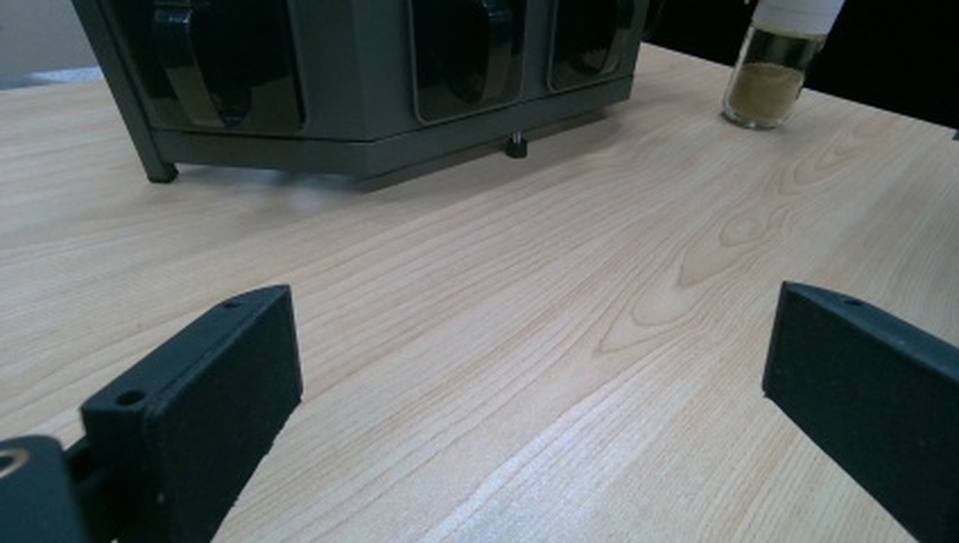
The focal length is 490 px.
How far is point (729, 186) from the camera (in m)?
0.362
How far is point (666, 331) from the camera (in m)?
0.235
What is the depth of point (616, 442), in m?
0.185
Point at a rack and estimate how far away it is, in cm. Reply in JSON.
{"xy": [340, 102], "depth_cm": 27.3}
